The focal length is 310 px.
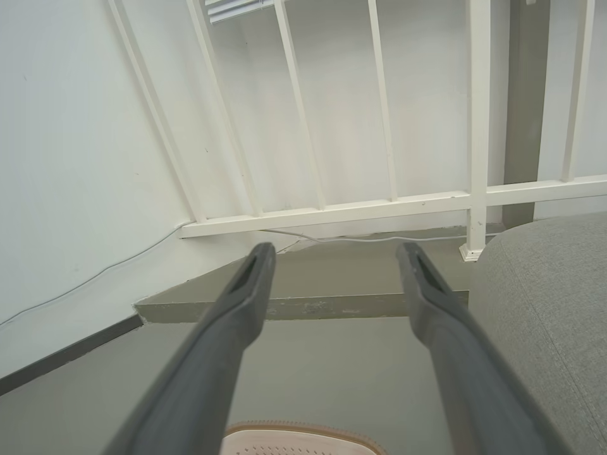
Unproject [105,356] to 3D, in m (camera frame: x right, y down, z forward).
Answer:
(-0.563, 0.369, 0.908)

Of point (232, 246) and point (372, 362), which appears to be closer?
point (372, 362)

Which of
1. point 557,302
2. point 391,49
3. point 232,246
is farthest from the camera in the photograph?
point 232,246

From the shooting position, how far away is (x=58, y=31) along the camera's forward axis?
2.359 ft

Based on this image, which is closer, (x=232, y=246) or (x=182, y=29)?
(x=182, y=29)

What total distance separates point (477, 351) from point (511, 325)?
0.329 meters

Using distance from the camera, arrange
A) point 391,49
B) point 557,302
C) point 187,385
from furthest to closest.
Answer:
point 391,49 → point 557,302 → point 187,385

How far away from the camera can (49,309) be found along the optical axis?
87.0cm

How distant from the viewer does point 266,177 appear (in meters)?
1.070

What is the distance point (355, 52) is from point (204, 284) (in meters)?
0.827

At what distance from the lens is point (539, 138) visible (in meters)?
0.787

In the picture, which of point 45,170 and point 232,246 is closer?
point 45,170

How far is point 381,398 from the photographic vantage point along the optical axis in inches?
22.87

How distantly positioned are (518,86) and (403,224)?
49.6cm

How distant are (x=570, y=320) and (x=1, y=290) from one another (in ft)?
3.764

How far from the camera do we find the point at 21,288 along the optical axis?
2.705ft

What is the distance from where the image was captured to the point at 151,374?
795 mm

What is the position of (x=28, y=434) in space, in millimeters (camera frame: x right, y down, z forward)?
(-628, 473, 713)

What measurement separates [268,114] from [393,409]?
34.40 inches

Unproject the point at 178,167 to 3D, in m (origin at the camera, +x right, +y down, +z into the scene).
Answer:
(-0.347, -0.169, 0.891)

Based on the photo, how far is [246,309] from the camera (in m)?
0.083

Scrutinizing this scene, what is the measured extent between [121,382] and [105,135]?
632 millimetres

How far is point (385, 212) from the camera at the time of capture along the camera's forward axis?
2.573 feet
